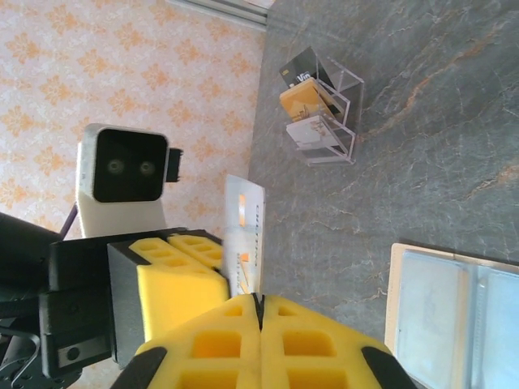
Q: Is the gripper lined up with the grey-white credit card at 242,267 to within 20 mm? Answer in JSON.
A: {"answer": true}
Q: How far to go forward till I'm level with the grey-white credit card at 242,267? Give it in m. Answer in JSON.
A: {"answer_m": 0.011}
